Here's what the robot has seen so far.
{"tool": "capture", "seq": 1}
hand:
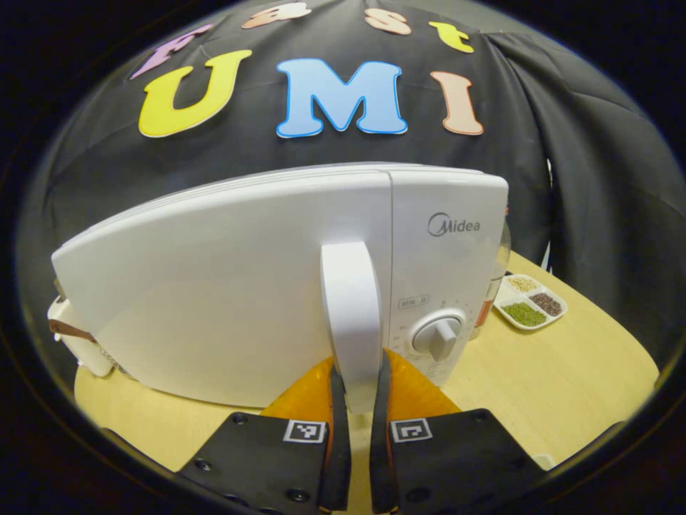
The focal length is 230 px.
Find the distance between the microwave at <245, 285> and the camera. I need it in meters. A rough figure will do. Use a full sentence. The camera's distance to the microwave at <245, 285> comes out to 0.12 m.
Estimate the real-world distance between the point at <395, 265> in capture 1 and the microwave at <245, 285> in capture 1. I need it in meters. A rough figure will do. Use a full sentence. The point at <395, 265> in capture 1 and the microwave at <245, 285> in capture 1 sit about 0.08 m from each other.
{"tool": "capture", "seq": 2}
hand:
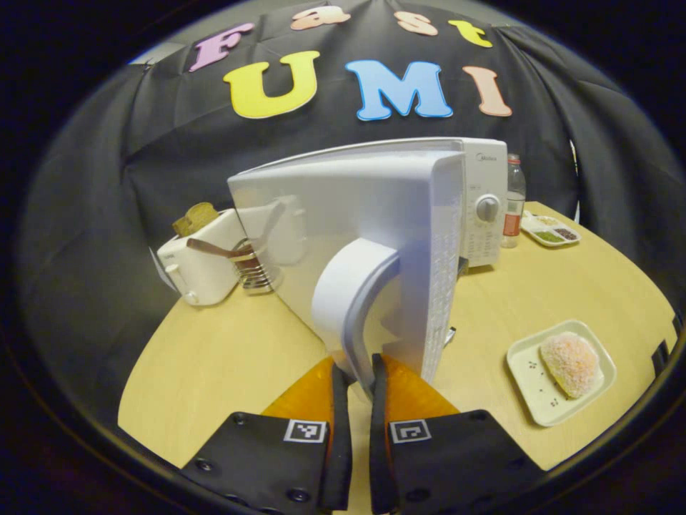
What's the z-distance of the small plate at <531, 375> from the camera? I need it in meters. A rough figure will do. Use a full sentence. Measured from the camera, the small plate at <531, 375> is 0.17 m away.
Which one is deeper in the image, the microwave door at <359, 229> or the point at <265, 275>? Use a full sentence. Comparing the point at <265, 275> with the microwave door at <359, 229>, the object at greater depth is the point at <265, 275>.
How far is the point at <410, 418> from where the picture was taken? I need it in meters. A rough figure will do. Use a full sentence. The distance from the camera to the point at <410, 418> is 0.07 m.
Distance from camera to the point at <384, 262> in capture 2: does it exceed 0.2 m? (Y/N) N
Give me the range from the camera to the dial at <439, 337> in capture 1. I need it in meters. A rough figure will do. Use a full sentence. Along the camera's viewing axis, the dial at <439, 337> in capture 1 is 0.13 m out.
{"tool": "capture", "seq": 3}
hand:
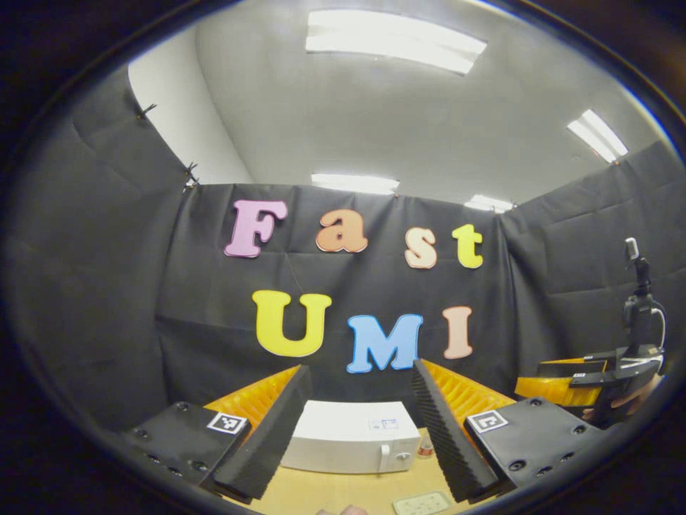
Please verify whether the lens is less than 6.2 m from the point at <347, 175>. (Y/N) Y
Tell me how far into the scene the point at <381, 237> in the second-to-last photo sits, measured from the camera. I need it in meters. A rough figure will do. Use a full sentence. The depth of the point at <381, 237> in the second-to-last photo is 0.10 m.
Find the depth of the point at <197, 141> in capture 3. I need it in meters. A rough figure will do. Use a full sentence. The point at <197, 141> in capture 3 lies at roughly 1.77 m from the camera.
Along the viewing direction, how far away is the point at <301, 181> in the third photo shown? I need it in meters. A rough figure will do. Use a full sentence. The camera sees the point at <301, 181> in the third photo shown at a depth of 3.38 m.
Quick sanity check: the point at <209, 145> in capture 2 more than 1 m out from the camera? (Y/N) N
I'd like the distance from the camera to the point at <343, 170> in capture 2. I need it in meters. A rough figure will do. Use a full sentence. From the lens, the point at <343, 170> in capture 2 is about 0.10 m away.
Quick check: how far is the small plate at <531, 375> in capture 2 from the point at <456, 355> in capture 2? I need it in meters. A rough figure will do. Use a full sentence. distance from the small plate at <531, 375> in capture 2 to the point at <456, 355> in capture 2 is roughly 0.11 m
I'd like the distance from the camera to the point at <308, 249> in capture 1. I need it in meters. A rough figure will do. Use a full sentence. From where the picture was taken, the point at <308, 249> in capture 1 is about 0.11 m away.
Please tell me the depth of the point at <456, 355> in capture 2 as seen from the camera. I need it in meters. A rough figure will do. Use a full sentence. Looking through the camera, the point at <456, 355> in capture 2 is about 0.24 m away.
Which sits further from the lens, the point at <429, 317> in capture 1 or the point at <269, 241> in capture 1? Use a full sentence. Comparing how far the point at <269, 241> in capture 1 and the point at <429, 317> in capture 1 are from the camera, the farther is the point at <429, 317> in capture 1.
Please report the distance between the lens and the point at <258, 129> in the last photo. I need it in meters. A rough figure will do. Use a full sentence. Seen from the camera, the point at <258, 129> in the last photo lies at a depth of 2.29 m.
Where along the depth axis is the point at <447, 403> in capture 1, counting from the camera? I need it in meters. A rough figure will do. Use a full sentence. The camera's distance to the point at <447, 403> in capture 1 comes out to 0.08 m.
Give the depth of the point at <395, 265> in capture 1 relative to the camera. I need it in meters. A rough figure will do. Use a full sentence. The distance between the lens and the point at <395, 265> in capture 1 is 0.12 m.
